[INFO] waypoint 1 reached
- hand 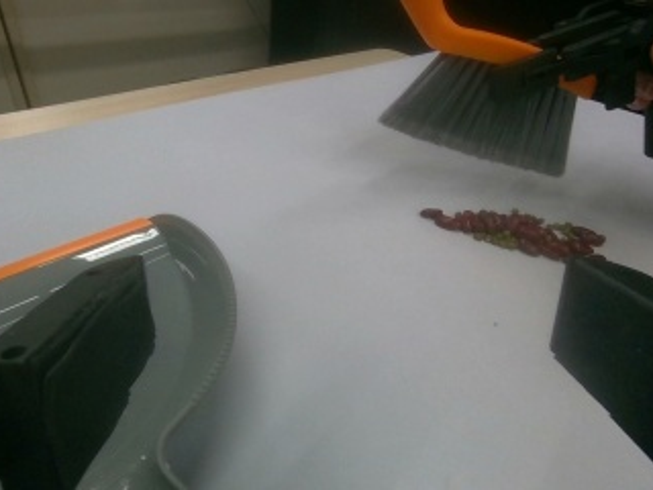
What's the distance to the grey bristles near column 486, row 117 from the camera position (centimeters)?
approximately 30.7 centimeters
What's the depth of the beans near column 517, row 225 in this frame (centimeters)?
approximately 31.0 centimeters
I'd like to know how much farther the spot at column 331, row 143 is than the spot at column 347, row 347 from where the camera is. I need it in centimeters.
approximately 17.0 centimeters
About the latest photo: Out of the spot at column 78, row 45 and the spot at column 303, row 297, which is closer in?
the spot at column 303, row 297
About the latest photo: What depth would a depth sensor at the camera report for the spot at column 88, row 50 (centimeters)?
approximately 130.2 centimeters
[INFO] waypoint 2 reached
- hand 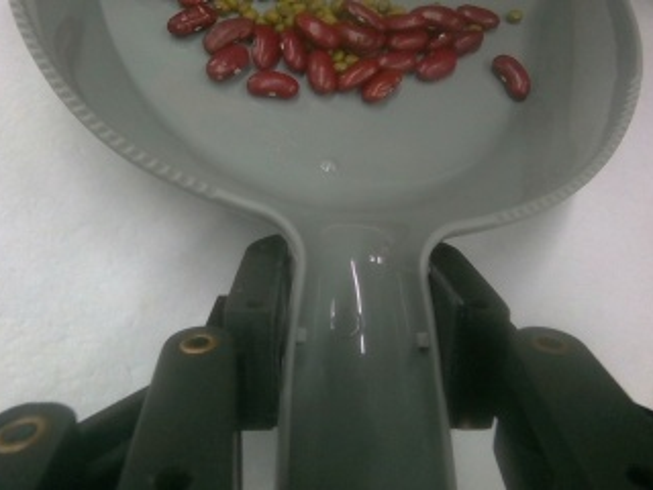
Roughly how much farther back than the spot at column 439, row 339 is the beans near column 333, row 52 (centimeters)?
approximately 6.6 centimeters
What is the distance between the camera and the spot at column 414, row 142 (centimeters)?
approximately 13.5 centimeters
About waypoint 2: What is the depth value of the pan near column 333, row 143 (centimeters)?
approximately 12.8 centimeters
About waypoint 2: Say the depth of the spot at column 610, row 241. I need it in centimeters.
approximately 14.9 centimeters
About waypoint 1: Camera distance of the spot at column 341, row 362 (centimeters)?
approximately 20.2 centimeters
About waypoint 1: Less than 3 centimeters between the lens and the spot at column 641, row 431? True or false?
false
